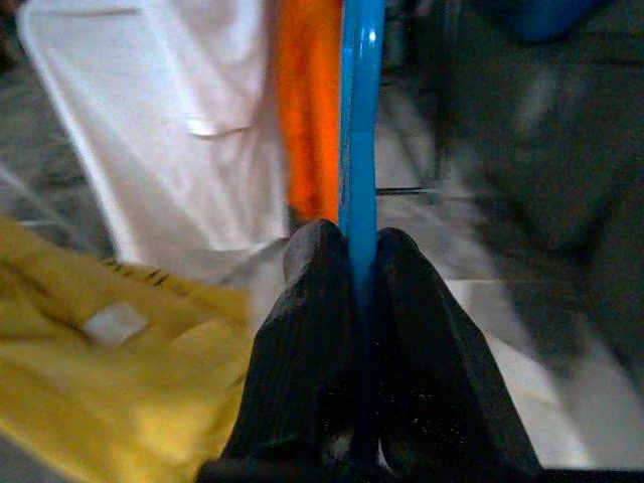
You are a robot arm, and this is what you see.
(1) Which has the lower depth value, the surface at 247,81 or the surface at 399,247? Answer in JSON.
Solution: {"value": "surface at 399,247"}
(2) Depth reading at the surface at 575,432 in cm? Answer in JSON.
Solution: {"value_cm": 67.7}
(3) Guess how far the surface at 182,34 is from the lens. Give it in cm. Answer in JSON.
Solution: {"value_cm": 46.6}
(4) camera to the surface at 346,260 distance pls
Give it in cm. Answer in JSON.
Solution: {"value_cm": 7.8}
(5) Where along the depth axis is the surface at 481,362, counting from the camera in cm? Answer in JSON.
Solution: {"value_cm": 6.0}
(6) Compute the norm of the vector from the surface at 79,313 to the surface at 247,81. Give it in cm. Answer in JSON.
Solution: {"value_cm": 38.6}
